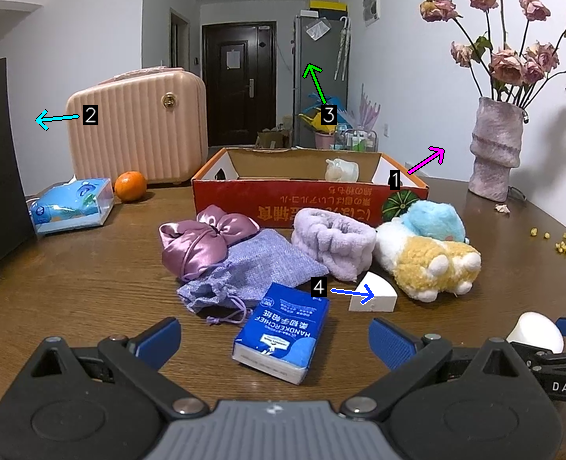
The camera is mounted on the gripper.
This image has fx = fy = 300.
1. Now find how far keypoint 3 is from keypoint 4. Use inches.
About 120.5 inches.
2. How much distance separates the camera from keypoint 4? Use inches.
Depth: 10.1 inches.
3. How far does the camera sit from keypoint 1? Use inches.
That's 46.8 inches.
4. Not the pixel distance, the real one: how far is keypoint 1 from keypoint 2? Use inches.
They're about 147.8 inches apart.
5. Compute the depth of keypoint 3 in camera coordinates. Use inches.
Close to 107.9 inches.
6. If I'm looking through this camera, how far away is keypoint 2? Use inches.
I'd estimate 90.2 inches.
